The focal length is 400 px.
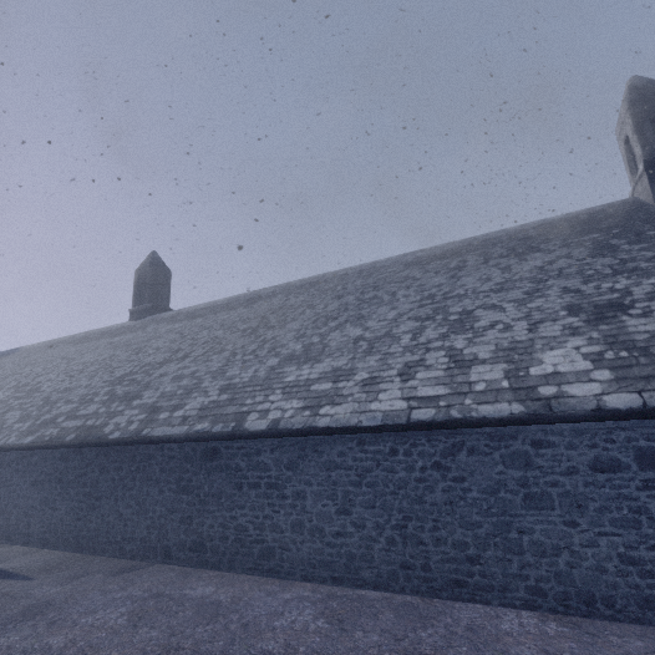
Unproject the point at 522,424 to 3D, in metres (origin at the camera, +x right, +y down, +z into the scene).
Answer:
(3.18, 1.57, 6.55)

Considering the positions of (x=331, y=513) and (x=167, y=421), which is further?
(x=167, y=421)

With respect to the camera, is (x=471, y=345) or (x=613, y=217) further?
(x=613, y=217)

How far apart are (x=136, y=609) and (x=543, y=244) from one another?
12865 millimetres

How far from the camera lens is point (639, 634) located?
5356 millimetres

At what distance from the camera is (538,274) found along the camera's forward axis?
10.2 metres

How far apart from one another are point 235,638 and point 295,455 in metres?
3.23

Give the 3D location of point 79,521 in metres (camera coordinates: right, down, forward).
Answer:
(-6.82, 5.30, 11.10)

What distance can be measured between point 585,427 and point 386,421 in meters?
3.21

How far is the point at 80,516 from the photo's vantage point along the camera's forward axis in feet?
36.5

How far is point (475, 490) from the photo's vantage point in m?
6.83

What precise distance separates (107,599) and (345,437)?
5322 mm

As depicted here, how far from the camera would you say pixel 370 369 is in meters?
9.29

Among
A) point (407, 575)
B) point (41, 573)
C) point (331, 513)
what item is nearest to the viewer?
point (407, 575)

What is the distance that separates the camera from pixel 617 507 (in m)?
5.93

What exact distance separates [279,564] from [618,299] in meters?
8.78

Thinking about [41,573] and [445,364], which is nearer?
[445,364]

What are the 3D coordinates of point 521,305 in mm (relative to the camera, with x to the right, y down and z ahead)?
(4510, -512, 9266)

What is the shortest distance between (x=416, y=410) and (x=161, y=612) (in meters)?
5.60

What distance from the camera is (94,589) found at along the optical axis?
26.7 ft

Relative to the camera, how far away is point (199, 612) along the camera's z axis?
6824 mm

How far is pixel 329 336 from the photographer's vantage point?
11442mm

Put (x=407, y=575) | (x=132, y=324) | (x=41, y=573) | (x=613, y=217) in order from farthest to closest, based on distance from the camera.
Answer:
(x=132, y=324) → (x=613, y=217) → (x=41, y=573) → (x=407, y=575)
